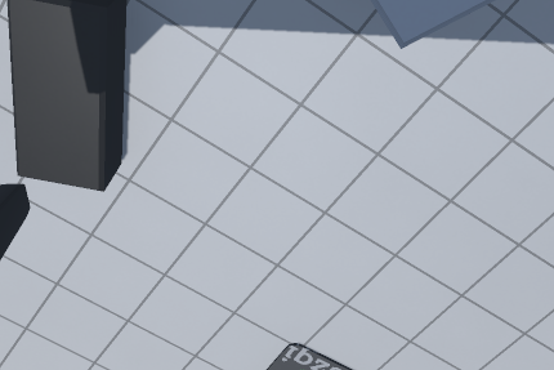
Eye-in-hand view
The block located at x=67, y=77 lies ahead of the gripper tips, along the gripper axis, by 3.0 cm.
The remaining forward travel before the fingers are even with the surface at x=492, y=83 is 4.0 cm.
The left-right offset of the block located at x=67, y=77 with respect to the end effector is 5.7 cm left.
